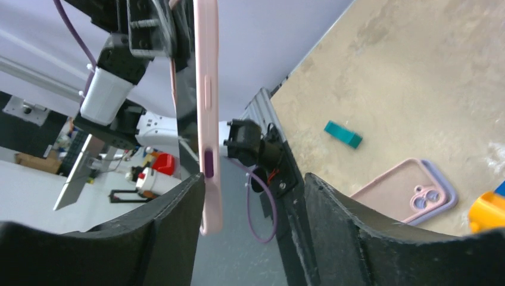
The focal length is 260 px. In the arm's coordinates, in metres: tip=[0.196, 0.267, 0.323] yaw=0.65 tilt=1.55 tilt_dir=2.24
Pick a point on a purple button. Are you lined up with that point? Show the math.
Purple button: pixel (207, 155)
Where the gripper would land, going straight down: (453, 282)
Offset right in the picture ≈ -0.006 m
Offset up in the picture ≈ 0.016 m
Picture right, in the arm's axes = (cos(yaw), sin(yaw)) = (cos(0.65), sin(0.65)) = (0.796, 0.605)
Picture up, in the arm's axes = (-sin(yaw), cos(yaw)) = (-0.605, 0.796)
Move = offset right × picture right + offset up × picture up = -0.006 × (0.796, 0.605) + 0.016 × (-0.605, 0.796) = (-0.014, 0.009) m
Goal = tip + move = (0.196, 0.267) + (-0.014, 0.009) = (0.182, 0.276) m
Length of the move = √((-0.014)² + 0.009²) = 0.017 m
Lined up (within 0.02 m)? 0.017 < 0.02, so yes
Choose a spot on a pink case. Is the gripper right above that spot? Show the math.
Pink case: pixel (405, 189)
Where the gripper would land, going straight down: (453, 282)
Offset right in the picture ≈ -0.001 m
Offset up in the picture ≈ 0.120 m
Picture right, in the arm's axes = (cos(yaw), sin(yaw)) = (cos(0.65), sin(0.65)) = (0.796, 0.605)
Picture up, in the arm's axes = (-sin(yaw), cos(yaw)) = (-0.605, 0.796)
Move = offset right × picture right + offset up × picture up = -0.001 × (0.796, 0.605) + 0.120 × (-0.605, 0.796) = (-0.073, 0.095) m
Goal = tip + move = (0.196, 0.267) + (-0.073, 0.095) = (0.123, 0.362) m
Length of the move = √((-0.073)² + 0.095²) = 0.120 m
Lined up (within 0.02 m)? 0.120 ≥ 0.02, so no
